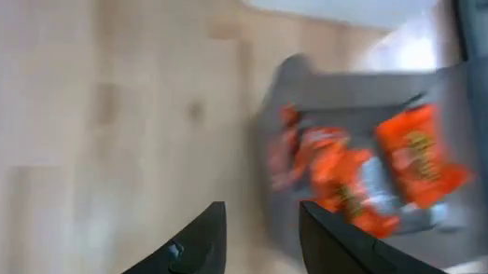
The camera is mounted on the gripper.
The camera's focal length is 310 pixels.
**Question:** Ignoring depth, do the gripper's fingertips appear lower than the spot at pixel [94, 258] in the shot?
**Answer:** No.

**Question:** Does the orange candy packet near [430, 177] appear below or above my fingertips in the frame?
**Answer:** Above.

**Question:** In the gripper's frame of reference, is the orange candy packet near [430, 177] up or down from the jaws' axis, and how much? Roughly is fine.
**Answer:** Down: 2 inches.

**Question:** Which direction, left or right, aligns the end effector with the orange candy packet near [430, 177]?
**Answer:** Right.

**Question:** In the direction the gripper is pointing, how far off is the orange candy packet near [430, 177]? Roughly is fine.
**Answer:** About 6 inches.

